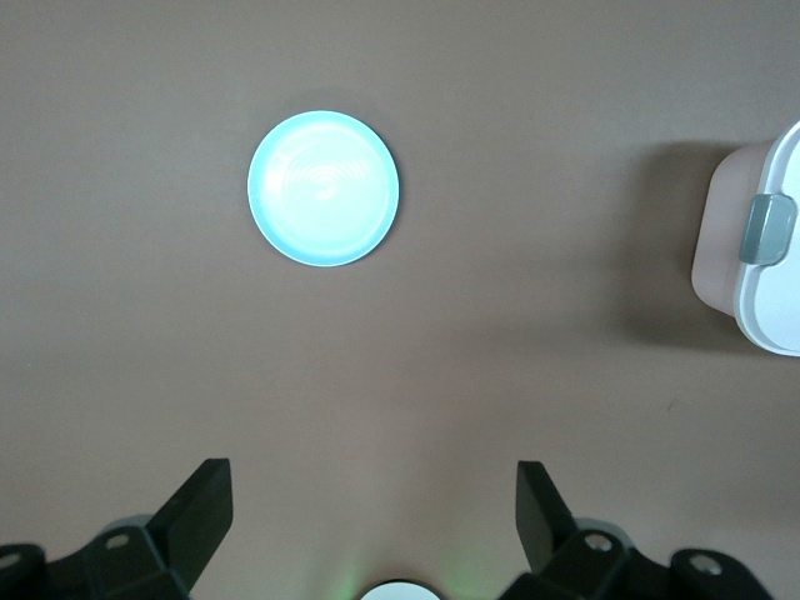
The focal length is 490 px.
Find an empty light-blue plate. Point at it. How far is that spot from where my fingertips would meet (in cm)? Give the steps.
Where the fingertips would meet: pixel (373, 488), depth ≈ 16.4 cm
Empty light-blue plate: pixel (325, 189), depth ≈ 59.7 cm
Forward = object depth − fingertip depth = 59.7 − 16.4 = 43.3 cm
Right of the fingertips ≈ -8.6 cm
Down from the fingertips ≈ -20.5 cm
Distance = √(forward² + right² + down²) = √(43.3² + (-8.6)² + (-20.5)²) = 48.7 cm
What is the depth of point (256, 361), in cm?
65.5
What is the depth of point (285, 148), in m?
0.588
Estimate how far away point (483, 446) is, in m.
0.670
